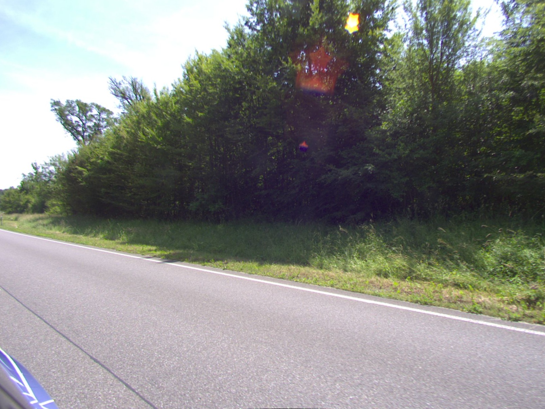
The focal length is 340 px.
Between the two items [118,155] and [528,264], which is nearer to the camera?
[528,264]

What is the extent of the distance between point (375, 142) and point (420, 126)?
5.66ft

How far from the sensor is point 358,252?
9.72 m

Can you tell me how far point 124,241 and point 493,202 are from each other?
55.1 ft

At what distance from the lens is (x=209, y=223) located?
19942 millimetres

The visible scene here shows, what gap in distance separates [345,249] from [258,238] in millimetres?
3987

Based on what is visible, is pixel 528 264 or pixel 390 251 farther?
pixel 390 251

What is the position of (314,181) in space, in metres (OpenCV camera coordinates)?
(1.90, -1.00, 15.15)

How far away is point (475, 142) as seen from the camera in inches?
432

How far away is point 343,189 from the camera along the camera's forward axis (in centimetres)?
1425

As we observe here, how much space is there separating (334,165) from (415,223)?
4.69m

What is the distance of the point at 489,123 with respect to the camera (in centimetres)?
1052

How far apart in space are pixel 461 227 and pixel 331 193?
219 inches

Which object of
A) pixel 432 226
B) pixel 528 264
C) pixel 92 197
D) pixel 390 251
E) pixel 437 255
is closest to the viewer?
pixel 528 264

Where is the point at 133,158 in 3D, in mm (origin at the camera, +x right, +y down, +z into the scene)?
(-11748, -3735, 29267)

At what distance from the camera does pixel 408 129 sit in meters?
12.4

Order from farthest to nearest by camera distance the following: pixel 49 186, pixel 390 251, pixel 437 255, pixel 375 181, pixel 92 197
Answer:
pixel 49 186
pixel 92 197
pixel 375 181
pixel 390 251
pixel 437 255

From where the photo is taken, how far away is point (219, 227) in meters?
18.2

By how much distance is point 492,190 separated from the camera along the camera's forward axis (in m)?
11.3

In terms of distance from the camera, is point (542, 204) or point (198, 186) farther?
point (198, 186)

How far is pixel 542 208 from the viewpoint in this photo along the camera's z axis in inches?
392

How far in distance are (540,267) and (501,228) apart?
9.68 feet

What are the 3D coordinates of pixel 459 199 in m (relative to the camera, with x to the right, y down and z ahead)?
(6.67, -0.15, 11.81)
